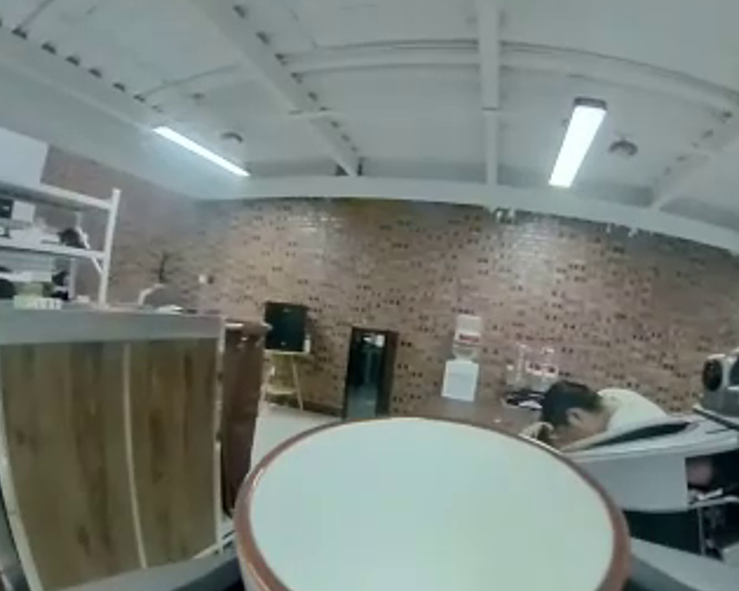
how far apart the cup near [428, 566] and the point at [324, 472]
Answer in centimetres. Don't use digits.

four centimetres

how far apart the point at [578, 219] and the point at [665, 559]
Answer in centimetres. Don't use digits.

three hundred eighty-nine centimetres

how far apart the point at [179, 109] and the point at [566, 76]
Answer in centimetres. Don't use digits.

three hundred twenty-eight centimetres

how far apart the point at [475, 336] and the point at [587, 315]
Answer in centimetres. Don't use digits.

one hundred eighteen centimetres

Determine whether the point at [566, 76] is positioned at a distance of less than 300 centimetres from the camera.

yes

